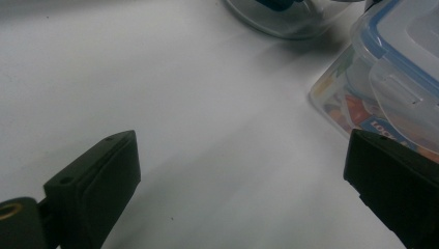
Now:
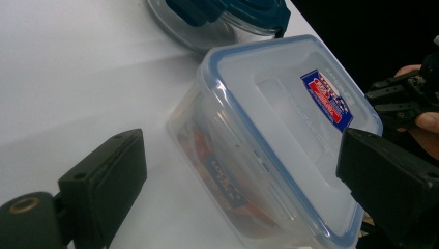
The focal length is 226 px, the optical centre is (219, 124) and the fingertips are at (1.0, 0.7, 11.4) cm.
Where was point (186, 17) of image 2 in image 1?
[270, 2]
